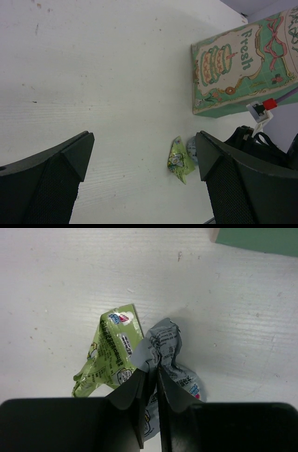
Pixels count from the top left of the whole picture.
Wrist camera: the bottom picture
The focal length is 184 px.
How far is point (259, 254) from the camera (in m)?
0.128
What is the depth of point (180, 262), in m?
0.142
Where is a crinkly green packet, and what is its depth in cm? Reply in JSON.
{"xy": [109, 354], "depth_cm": 17.2}
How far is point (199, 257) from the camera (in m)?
0.138
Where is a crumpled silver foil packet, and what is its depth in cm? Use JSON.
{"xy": [164, 345], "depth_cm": 13.9}
